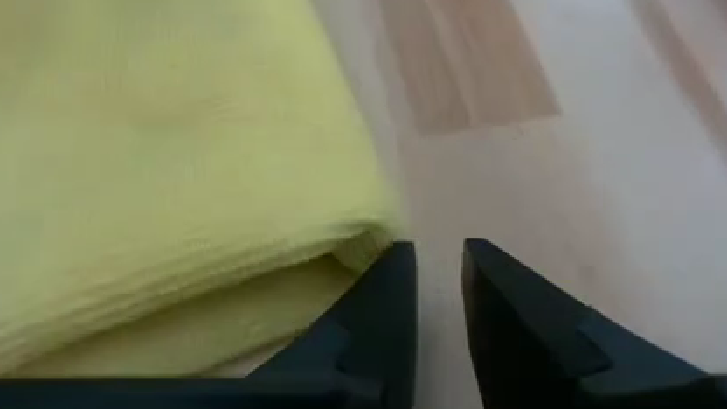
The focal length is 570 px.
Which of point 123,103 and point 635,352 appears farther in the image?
point 123,103

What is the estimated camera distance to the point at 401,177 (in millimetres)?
137

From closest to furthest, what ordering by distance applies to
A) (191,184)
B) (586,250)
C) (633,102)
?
(191,184) → (586,250) → (633,102)

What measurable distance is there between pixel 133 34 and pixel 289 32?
3.6cm

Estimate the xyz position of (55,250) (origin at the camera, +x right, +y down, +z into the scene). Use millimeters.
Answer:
(-54, 8, 101)

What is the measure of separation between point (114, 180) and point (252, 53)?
38 millimetres

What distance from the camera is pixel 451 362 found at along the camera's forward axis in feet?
0.38

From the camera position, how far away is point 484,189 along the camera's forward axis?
0.441 ft

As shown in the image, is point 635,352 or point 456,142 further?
point 456,142

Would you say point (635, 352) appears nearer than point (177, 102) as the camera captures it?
Yes

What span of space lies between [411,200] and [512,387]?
62 mm

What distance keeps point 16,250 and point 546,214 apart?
108 mm

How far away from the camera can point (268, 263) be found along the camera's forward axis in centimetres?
9.7

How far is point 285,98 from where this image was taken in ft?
0.38

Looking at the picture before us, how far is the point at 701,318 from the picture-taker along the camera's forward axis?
0.386ft

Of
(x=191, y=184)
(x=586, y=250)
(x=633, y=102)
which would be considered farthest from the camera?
(x=633, y=102)

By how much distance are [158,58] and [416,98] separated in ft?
0.21

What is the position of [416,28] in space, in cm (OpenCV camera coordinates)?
(1.6, -5.1, 16.1)

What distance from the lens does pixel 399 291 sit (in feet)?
0.27

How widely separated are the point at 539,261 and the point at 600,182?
0.03m

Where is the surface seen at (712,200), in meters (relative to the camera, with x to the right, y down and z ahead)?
(0.083, -0.001, 0.132)

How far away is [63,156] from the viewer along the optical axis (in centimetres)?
11.4

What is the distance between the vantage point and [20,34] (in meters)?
0.14
